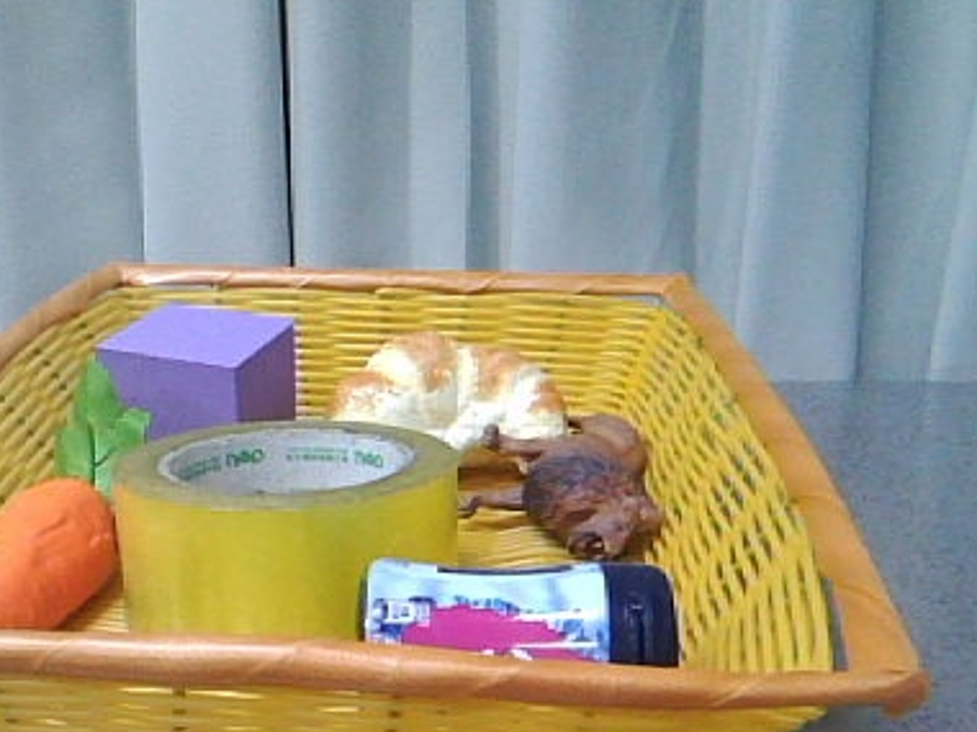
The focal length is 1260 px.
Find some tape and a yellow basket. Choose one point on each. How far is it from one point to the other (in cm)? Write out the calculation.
Tape: at (284, 525), depth ~ 35.9 cm
Yellow basket: at (240, 717), depth ~ 26.7 cm
Gap across the image ~ 4.2 cm
Depth gap = 35.9 - 26.7 = 9.2 cm
Total distance = sqrt(gap across the image**2 + depth gap**2) = sqrt(4.2**2 + 9.2**2) = 10.1 cm
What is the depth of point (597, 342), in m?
0.603
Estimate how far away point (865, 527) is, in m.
0.513
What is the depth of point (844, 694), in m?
0.253
